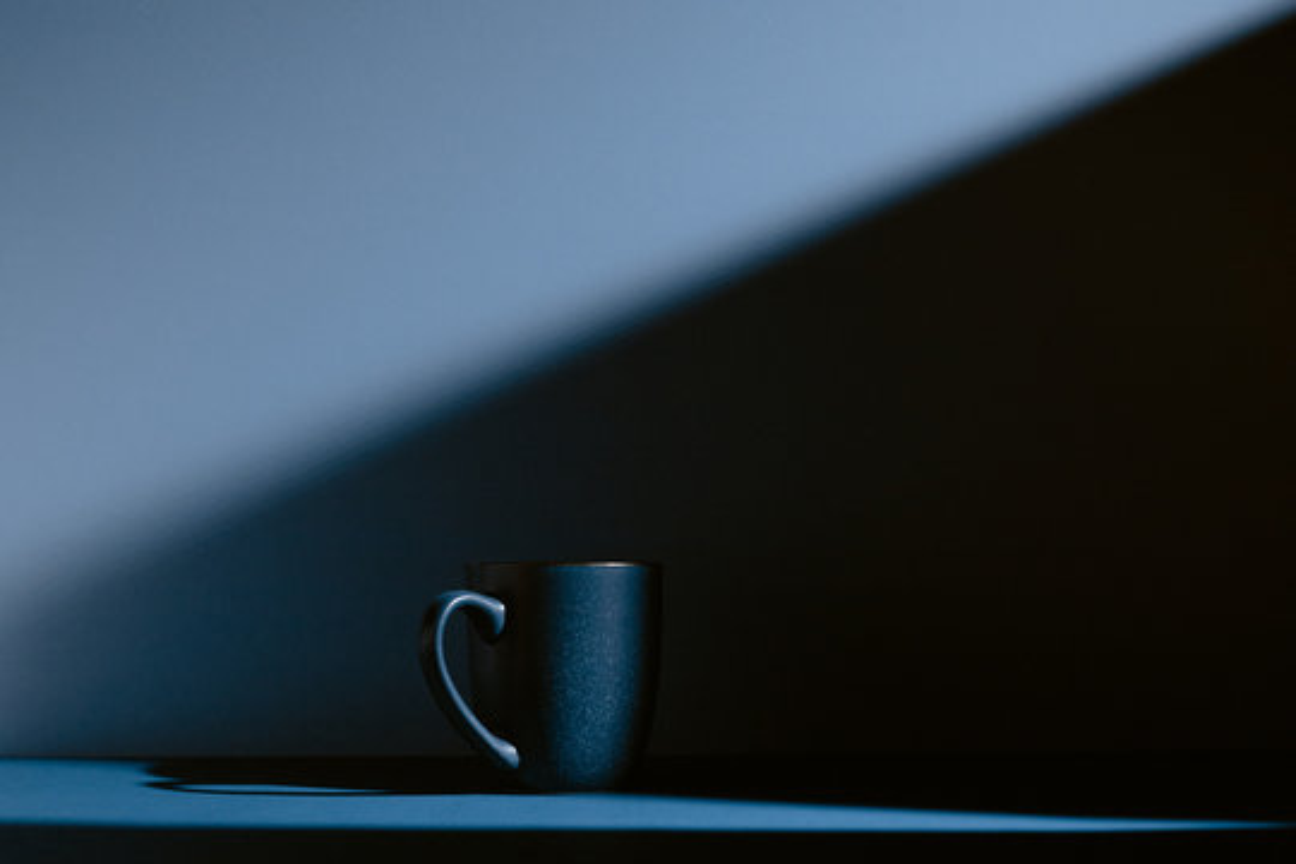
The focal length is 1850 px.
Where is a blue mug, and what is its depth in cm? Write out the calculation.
Position in the image: (553, 668)
Edge pixels: (524, 562), (586, 788)
Size in pixels = √((586 - 524)² + (788 - 562)²) = 234 px
Physical size ≈ 10.9 cm
Depth = focal length · physical size / size in pixels = 1850 · 10.9 / 234 = 86.2 cm
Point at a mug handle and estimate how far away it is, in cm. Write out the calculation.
Position in the image: (442, 678)
Edge pixels: (447, 591), (498, 766)
Size in pixels = √((498 - 447)² + (766 - 591)²) = 182 px
Physical size ≈ 8.3 cm
Depth = focal length · physical size / size in pixels = 1850 · 8.3 / 182 = 84.4 cm
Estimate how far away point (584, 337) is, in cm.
102.0
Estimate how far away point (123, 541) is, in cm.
101.1
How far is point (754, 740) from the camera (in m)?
1.003
